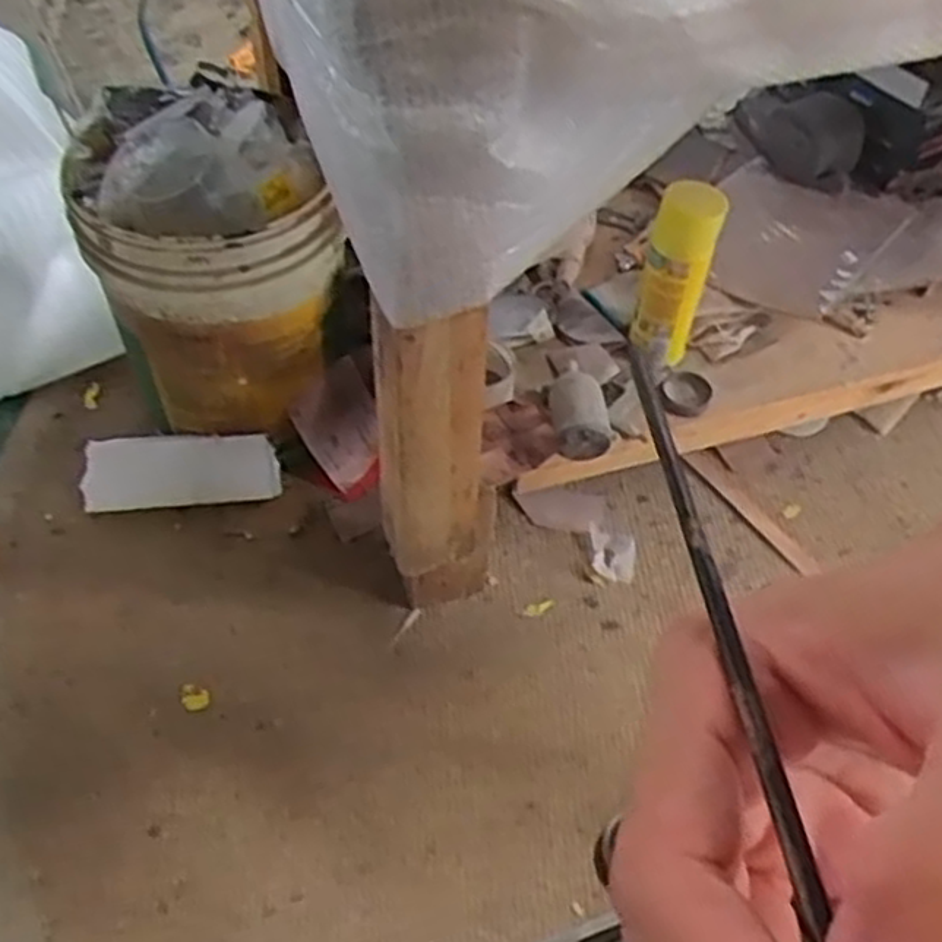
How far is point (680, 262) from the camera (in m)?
1.019
